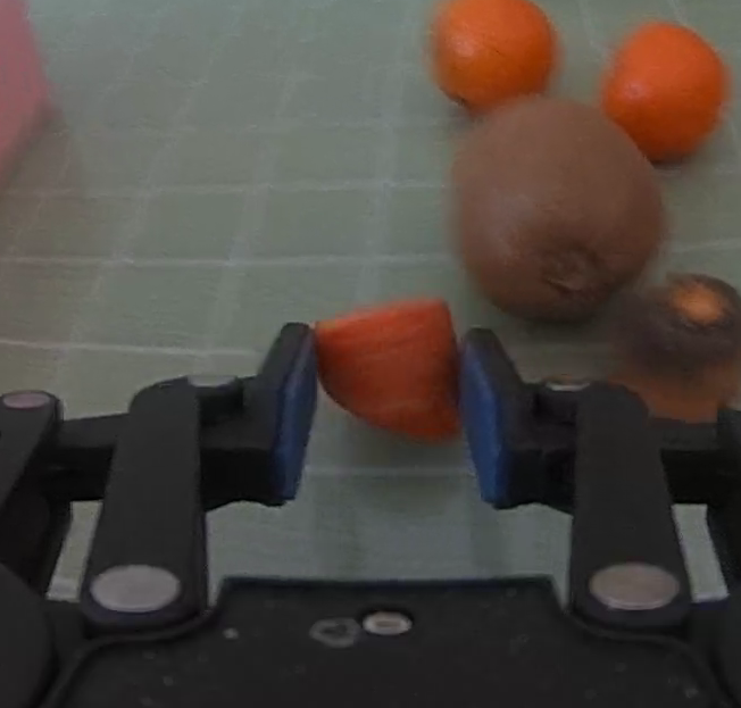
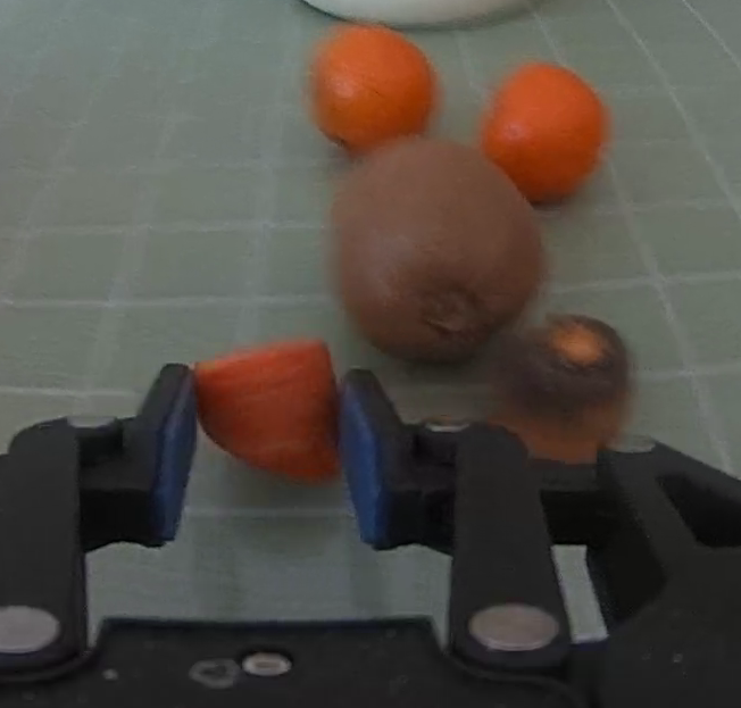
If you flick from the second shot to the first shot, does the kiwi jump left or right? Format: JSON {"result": "right"}
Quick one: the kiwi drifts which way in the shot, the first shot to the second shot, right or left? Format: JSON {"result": "left"}
